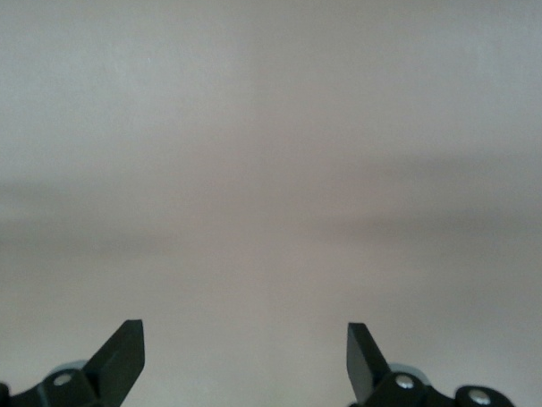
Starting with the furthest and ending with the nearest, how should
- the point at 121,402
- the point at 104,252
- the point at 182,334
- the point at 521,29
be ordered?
the point at 182,334 → the point at 104,252 → the point at 521,29 → the point at 121,402

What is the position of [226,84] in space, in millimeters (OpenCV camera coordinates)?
(-61, -165, 478)

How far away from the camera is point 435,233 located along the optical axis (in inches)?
20.56

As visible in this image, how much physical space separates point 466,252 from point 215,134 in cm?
41.9

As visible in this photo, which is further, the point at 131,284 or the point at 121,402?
the point at 131,284

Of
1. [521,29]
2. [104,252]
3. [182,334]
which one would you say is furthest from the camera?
[182,334]

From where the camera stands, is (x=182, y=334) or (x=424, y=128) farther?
(x=182, y=334)

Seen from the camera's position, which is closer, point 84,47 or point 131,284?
point 84,47

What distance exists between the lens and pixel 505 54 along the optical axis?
0.45m

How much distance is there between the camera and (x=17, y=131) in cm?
51.4

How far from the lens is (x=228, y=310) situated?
581 mm

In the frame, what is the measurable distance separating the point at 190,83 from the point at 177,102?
33 mm

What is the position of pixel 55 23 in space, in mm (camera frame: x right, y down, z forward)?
(-293, -245, 467)

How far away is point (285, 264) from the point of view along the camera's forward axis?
551 millimetres

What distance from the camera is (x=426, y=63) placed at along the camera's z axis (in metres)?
0.46

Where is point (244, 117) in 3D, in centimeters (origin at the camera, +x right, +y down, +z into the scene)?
(-3.7, -12.1, 49.0)

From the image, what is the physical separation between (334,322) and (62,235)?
1.536ft

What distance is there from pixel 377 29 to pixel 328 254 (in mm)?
324

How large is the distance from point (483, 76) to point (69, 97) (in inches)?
22.67

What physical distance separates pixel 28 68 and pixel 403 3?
0.52 m

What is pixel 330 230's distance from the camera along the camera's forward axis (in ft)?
1.74

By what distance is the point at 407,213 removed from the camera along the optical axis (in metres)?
0.52

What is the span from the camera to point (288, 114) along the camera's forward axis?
19.08 inches
